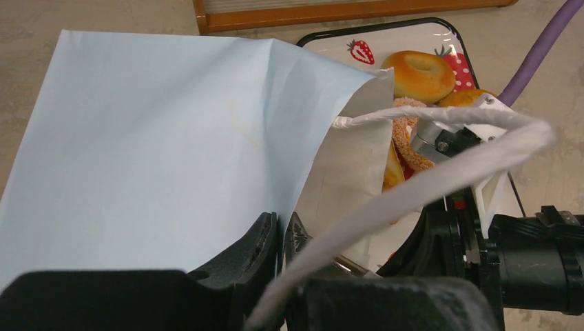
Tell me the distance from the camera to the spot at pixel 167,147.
~25.0 centimeters
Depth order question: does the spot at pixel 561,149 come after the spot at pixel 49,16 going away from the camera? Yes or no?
yes
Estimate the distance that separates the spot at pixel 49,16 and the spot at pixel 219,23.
~19.7 centimeters
